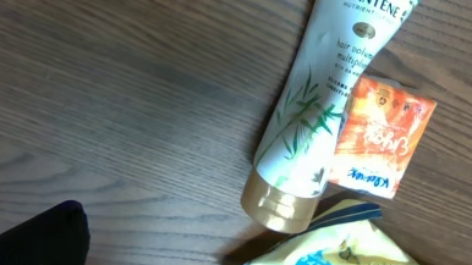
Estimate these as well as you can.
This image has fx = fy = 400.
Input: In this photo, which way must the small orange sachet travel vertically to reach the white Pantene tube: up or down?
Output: Up.
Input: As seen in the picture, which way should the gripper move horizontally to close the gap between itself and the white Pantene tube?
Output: Right.
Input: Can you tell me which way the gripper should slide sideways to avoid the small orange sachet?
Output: Left.
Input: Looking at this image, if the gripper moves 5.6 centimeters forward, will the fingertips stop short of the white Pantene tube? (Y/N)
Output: Y.
